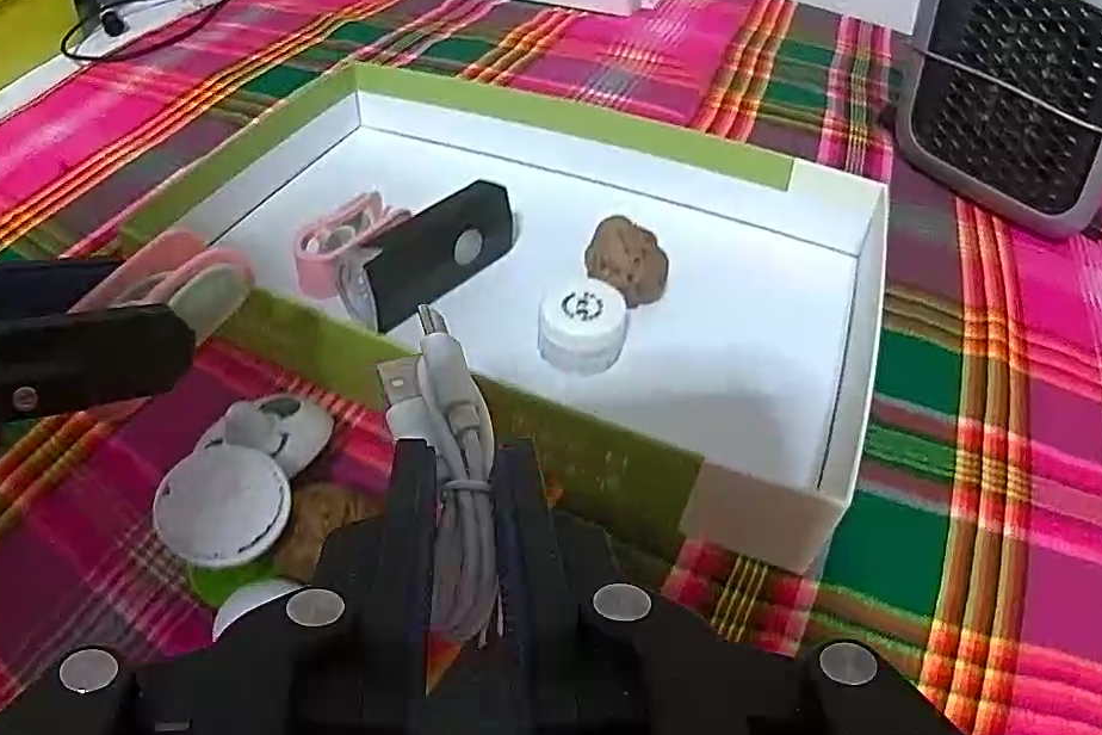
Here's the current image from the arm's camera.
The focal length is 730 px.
### Stitching this image onto the right end of a panorama, would the grey fan heater sit nearer the stitch line than the far edge?
No.

### With x increasing toward the image's left edge, which of the grey fan heater or the pink clip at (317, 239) has the larger x?
The pink clip.

### After mirroring the image horizontally, which of the two has the larger x coordinate, the pink clip or the walnut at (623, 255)?
The pink clip.

